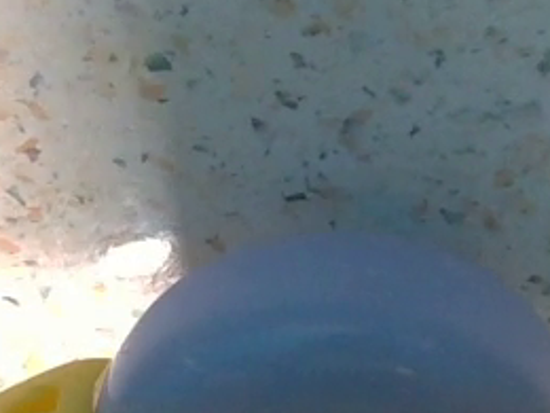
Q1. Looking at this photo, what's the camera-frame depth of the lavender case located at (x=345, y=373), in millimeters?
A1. Around 73 mm

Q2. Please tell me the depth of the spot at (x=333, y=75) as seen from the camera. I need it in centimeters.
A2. Around 8.7 cm

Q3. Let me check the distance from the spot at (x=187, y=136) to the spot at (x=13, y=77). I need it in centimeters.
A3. Around 2.1 cm

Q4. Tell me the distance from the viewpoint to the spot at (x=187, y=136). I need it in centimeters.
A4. Around 9.5 cm

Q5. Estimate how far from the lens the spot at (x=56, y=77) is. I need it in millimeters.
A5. Around 95 mm

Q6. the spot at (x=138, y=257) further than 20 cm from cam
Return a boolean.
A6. False

